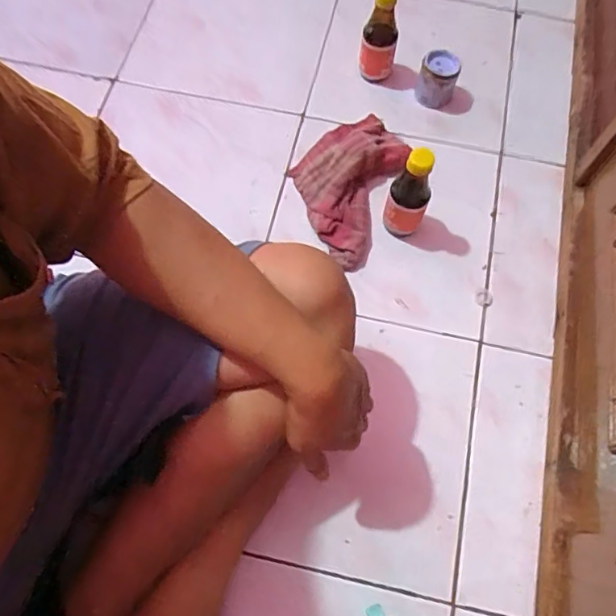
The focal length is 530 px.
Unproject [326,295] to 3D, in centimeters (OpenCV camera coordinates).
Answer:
(1.6, -1.1, 46.8)

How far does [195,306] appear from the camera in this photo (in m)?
0.42

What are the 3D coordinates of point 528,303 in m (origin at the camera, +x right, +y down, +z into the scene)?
(0.296, -0.006, 0.709)

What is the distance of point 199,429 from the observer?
46.9 cm

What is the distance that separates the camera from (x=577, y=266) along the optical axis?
27.51 inches

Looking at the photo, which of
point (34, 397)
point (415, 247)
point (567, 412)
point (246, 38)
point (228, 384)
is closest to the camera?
point (34, 397)

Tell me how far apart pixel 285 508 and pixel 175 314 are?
29.0 centimetres

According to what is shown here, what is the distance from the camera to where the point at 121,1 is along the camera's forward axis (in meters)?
0.98

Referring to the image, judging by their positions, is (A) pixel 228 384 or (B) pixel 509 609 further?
(B) pixel 509 609

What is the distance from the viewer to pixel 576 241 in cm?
71.3

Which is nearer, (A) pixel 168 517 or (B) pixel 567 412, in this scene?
(A) pixel 168 517

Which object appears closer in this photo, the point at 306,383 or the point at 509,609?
the point at 306,383

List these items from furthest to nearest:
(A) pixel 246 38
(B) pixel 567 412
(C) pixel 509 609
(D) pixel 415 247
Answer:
(A) pixel 246 38 > (D) pixel 415 247 > (B) pixel 567 412 > (C) pixel 509 609

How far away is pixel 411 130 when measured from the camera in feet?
2.77

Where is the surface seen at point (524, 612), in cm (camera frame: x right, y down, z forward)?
(23.0, 32.3, 56.1)

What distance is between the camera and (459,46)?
967 millimetres

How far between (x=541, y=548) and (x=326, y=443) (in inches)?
11.78

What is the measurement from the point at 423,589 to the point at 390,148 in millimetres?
565

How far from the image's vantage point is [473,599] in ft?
1.86

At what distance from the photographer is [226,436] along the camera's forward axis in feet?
1.57

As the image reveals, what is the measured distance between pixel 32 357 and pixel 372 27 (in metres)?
0.73

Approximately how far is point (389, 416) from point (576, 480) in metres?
0.21

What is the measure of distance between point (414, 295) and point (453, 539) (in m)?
0.30
